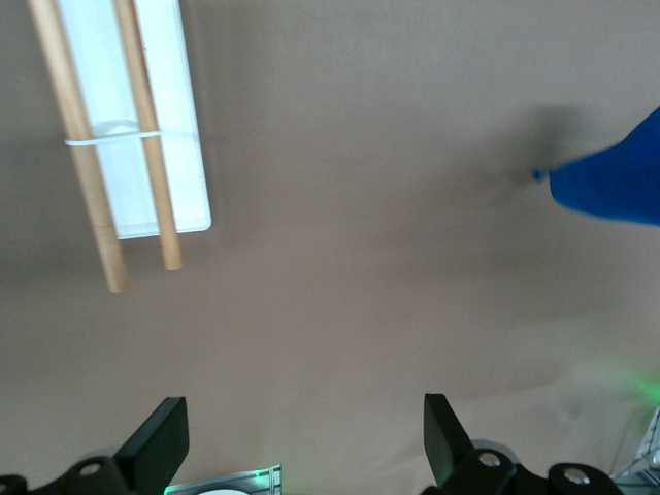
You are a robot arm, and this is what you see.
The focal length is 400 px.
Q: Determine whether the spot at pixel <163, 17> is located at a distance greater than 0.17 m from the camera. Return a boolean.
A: True
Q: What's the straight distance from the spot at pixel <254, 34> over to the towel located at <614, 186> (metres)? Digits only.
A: 0.394
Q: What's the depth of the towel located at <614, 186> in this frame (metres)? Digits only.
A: 0.403
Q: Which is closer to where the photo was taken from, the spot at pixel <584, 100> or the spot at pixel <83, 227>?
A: spot at pixel <83, 227>
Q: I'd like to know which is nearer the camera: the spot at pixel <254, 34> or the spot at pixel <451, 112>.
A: spot at pixel <254, 34>
